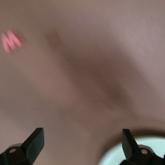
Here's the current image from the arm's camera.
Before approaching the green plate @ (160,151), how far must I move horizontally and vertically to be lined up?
Adjust 0.130m right and 0.067m down.

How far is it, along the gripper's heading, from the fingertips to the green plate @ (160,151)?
About 0.058m along the axis.

